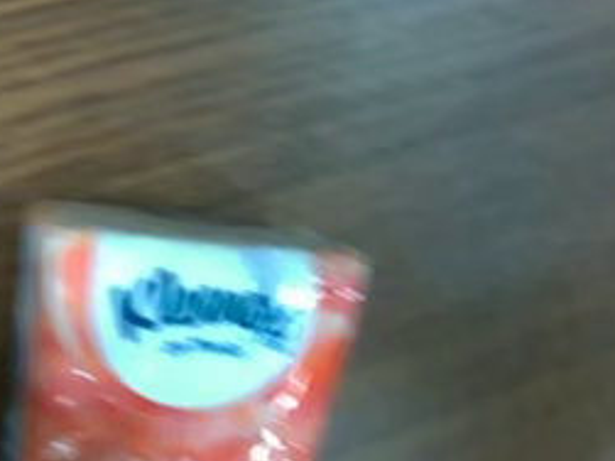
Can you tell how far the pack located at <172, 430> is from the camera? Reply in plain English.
The pack located at <172, 430> has a depth from the camera of 12.0 cm.
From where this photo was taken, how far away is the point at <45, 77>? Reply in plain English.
As far as I can tell, the point at <45, 77> is 12.5 cm from the camera.
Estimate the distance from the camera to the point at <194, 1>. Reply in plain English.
The scene depth at the point at <194, 1> is 13.6 cm.
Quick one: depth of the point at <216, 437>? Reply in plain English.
Seen from the camera, the point at <216, 437> lies at a depth of 12.4 cm.
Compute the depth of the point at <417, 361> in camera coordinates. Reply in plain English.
From the lens, the point at <417, 361> is about 18.5 cm away.
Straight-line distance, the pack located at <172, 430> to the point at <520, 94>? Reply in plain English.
The actual distance between the pack located at <172, 430> and the point at <520, 94> is close to 10.6 cm.
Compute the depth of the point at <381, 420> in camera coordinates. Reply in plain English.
The estimated depth of the point at <381, 420> from the camera is 18.4 cm.
